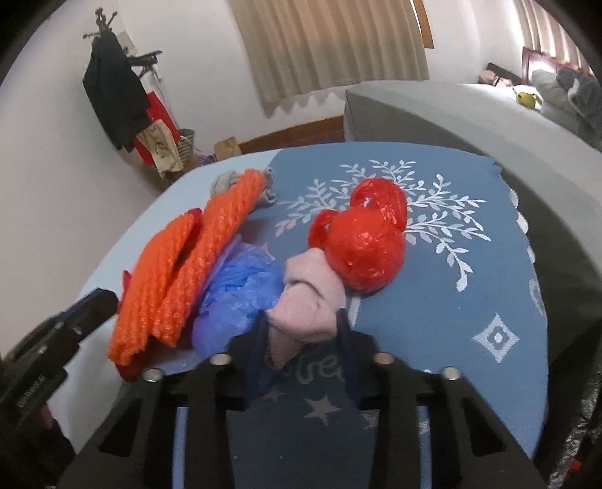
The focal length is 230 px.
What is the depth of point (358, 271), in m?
0.12
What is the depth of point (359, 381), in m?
0.07
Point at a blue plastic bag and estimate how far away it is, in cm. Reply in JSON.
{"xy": [247, 284], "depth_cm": 13.3}
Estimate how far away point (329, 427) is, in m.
0.10
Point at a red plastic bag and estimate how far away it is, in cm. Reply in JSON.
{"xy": [362, 242], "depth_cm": 11.7}
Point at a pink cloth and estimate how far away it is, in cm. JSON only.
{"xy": [304, 315], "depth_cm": 10.8}
